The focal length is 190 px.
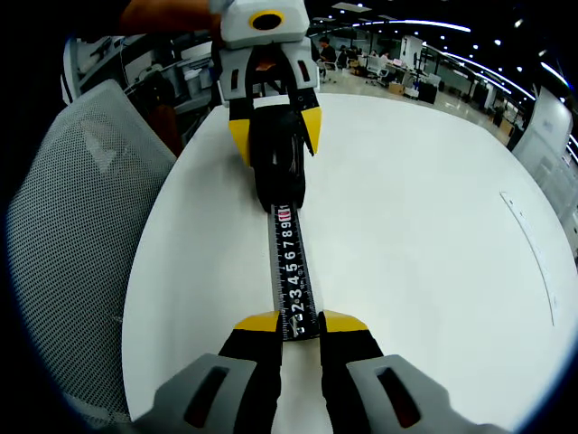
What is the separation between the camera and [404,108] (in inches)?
16.54

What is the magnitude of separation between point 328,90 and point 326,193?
133.22 inches

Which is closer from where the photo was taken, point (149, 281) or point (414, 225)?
point (149, 281)

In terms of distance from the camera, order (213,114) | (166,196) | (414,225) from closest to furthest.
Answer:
(414,225) → (166,196) → (213,114)

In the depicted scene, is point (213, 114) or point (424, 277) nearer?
point (424, 277)

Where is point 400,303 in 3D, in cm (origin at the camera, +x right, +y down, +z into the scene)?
(8.3, 6.4, 12.6)

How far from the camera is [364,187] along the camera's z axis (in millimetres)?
205

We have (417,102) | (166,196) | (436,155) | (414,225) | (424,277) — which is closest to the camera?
(424,277)

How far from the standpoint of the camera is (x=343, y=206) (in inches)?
7.42

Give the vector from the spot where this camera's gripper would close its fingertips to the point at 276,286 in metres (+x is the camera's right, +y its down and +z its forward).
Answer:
(-0.018, -0.015, 0.011)

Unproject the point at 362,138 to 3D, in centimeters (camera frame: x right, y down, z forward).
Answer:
(10.8, -13.6, 27.8)

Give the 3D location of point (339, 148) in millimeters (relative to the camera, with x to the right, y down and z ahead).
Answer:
(62, -106, 257)

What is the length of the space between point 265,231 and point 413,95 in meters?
4.571

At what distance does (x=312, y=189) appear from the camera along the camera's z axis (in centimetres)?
20.4

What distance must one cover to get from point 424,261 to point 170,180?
0.328m

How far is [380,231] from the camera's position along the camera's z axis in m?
0.168

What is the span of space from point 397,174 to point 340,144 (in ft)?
0.316

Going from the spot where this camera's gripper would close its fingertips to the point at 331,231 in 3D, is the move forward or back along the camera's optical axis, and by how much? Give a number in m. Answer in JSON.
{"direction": "forward", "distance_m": 0.045}

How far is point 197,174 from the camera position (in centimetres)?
23.3

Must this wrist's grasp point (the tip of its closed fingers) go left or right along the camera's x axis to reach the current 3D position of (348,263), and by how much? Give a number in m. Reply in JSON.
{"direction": "right", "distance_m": 0.039}

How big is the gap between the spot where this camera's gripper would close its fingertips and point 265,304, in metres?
0.028

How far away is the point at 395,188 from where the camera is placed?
0.204 meters

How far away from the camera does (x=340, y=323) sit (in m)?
0.090

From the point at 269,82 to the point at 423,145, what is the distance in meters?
0.852

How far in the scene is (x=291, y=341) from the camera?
0.112m

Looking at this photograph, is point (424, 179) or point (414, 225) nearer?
point (414, 225)

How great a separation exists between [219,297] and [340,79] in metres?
4.555
